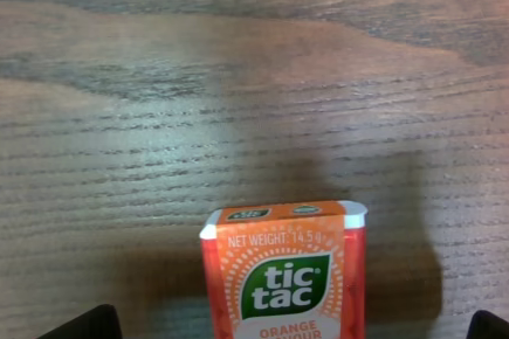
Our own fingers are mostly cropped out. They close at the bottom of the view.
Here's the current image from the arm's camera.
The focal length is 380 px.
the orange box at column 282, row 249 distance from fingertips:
0.024 metres.
